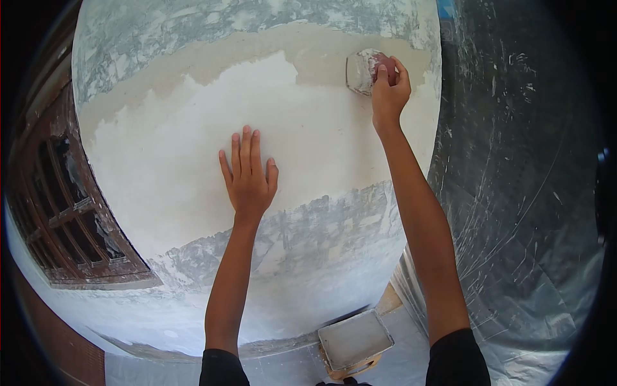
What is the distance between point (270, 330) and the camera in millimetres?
819

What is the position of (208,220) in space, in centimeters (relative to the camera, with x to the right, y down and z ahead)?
(-21.8, 4.9, 39.2)

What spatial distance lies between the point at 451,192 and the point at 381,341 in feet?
2.86

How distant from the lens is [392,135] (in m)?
0.29

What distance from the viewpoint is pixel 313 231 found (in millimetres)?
514

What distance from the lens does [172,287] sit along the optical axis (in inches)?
18.58

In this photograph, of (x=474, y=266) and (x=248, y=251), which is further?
(x=474, y=266)

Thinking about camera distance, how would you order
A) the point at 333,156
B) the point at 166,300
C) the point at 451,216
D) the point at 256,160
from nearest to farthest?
the point at 256,160 → the point at 333,156 → the point at 166,300 → the point at 451,216

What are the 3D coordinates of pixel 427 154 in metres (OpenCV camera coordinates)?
(0.358, -0.131, 0.503)

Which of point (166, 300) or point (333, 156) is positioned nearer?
point (333, 156)

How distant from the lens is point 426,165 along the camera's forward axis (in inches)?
20.82

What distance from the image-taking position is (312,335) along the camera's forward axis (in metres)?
1.07

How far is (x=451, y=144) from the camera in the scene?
491 mm

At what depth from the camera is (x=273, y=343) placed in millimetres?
983

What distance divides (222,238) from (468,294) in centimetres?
97.2

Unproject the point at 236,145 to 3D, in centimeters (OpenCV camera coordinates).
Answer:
(-12.7, -9.3, 32.6)

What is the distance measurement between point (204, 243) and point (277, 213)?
0.651ft

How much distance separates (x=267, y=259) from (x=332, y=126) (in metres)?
0.38

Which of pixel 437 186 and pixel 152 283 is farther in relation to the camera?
pixel 437 186

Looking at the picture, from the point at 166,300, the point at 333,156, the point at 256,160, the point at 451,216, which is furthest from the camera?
the point at 451,216

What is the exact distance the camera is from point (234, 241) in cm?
36.1

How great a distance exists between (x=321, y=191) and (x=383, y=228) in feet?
0.96

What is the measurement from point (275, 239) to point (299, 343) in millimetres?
1123
